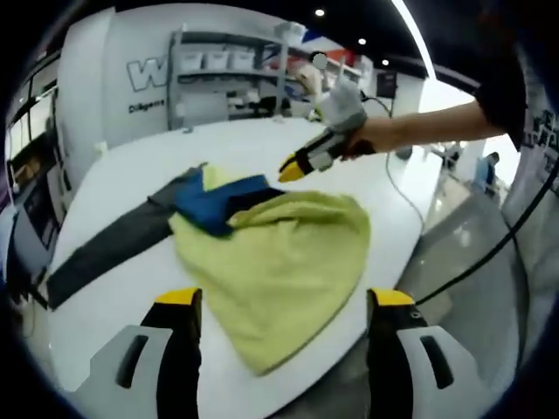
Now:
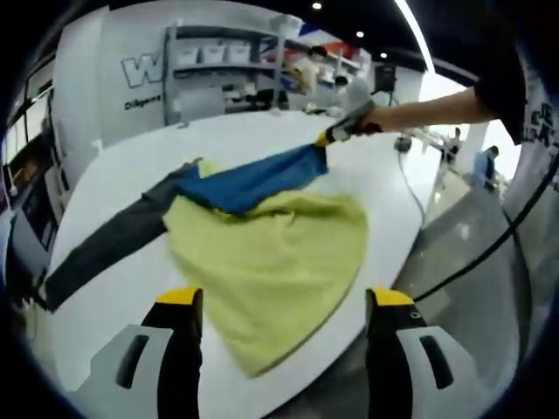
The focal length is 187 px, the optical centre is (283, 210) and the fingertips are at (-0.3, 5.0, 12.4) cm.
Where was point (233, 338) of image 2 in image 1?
[239, 339]
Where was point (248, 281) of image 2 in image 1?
[253, 284]
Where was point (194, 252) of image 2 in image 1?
[199, 255]
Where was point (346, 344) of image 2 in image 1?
[349, 345]
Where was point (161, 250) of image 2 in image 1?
[166, 252]
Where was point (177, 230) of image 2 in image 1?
[183, 233]
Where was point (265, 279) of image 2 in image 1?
[270, 282]
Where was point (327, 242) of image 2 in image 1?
[331, 246]
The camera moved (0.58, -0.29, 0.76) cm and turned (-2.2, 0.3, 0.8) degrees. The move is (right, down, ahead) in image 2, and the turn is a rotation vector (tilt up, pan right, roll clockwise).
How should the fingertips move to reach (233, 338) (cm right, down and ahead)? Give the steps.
Same point in image 1: (239, 339)
Lens distortion: too large to triangulate
Depth by eye ≈ 15.2 cm
Right of the camera ≈ -5.1 cm
Down from the camera ≈ 13.2 cm
Offset = (right, down, depth) - fingertips = (-5.1, 13.2, 15.2) - (-0.3, 5.0, 12.4) = (-4.8, 8.2, 2.8) cm
Is that point where the fingertips would close? no
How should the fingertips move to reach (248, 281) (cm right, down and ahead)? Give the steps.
Same point in image 1: (253, 284)
Lens distortion: small
Corrected for the turn = (253, 284) rotated by (2.2, -0.3, -0.8) degrees = (253, 276)
Parallax in x = 253 - 248 = 5 px, too small to triangulate
Depth by eye ≈ 20.4 cm
Right of the camera ≈ -4.1 cm
Down from the camera ≈ 8.4 cm
Offset = (right, down, depth) - fingertips = (-4.1, 8.4, 20.4) - (-0.3, 5.0, 12.4) = (-3.8, 3.4, 8.0) cm
Is that point where the fingertips would close? no
